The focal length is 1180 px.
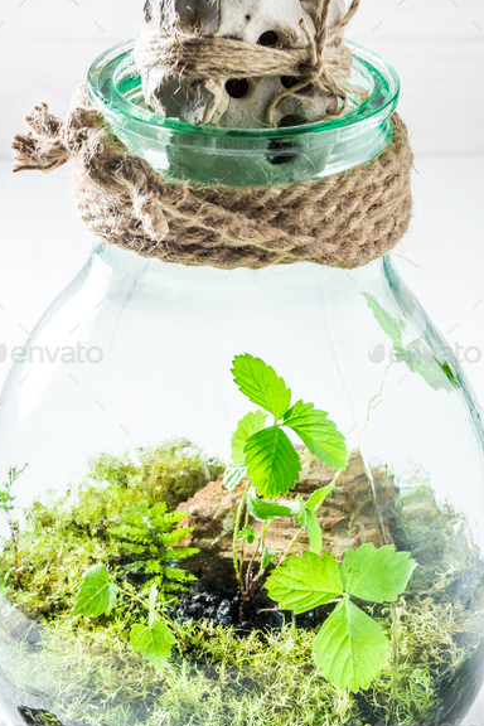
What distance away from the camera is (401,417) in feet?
2.51

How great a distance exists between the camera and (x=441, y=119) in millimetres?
1987

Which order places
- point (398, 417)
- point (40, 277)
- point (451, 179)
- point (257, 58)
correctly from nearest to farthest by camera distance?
point (257, 58)
point (398, 417)
point (40, 277)
point (451, 179)

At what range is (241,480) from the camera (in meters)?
0.80

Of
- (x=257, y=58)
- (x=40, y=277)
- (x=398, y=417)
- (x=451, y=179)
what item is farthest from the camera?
(x=451, y=179)

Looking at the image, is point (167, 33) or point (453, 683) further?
point (453, 683)

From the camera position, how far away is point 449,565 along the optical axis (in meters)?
0.79

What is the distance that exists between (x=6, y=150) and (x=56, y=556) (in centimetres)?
129

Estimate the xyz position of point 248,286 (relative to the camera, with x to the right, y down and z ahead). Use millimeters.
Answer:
(4, -47, 730)

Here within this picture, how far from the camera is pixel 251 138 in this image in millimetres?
658

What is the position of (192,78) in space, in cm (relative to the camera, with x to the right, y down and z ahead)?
(-3, -16, 65)

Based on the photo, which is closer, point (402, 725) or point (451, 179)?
point (402, 725)

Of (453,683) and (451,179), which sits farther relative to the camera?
(451,179)

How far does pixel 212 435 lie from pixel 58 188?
1113 mm

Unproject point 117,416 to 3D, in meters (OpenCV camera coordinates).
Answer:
(-0.08, 0.03, 0.75)

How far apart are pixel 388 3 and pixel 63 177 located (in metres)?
0.58

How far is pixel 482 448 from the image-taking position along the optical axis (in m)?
0.82

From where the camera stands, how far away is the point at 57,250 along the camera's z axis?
166 cm

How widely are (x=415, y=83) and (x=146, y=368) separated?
4.38 ft

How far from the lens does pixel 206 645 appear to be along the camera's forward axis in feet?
2.42

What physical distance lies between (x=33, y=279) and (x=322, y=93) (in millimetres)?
969

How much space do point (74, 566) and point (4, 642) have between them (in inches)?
3.1

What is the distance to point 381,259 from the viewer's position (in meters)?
0.78
